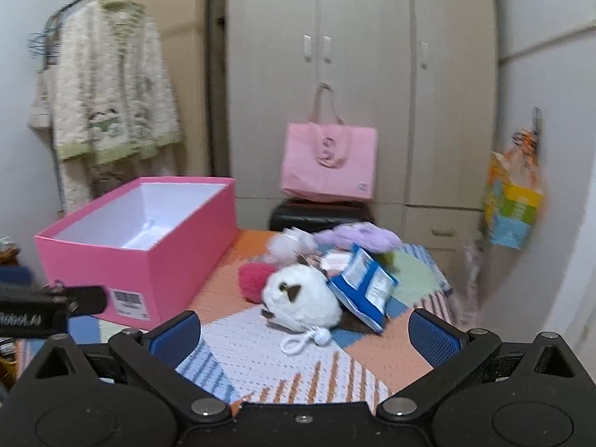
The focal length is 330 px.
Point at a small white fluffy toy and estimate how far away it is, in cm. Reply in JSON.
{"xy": [289, 243], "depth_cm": 46.8}
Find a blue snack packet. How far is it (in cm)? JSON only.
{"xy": [363, 286], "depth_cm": 37.5}
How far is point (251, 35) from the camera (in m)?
1.038
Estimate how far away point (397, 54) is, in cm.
100.6
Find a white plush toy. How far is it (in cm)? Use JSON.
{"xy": [302, 297], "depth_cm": 33.4}
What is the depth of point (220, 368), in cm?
30.3
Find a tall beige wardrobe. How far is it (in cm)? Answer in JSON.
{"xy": [361, 69], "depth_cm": 104.8}
